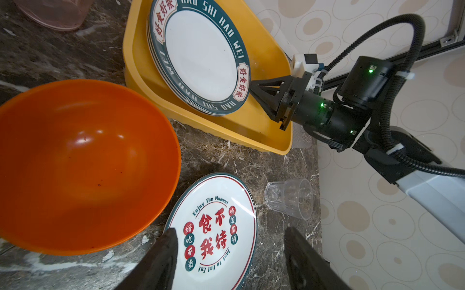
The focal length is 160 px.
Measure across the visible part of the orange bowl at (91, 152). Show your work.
Real size ≈ 11.0 cm
Opposite edges: (90, 80), (90, 252)
Size in pixels = 252 − 80 = 172 px
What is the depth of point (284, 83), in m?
0.30
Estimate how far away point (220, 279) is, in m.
0.28
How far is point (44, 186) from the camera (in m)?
0.12
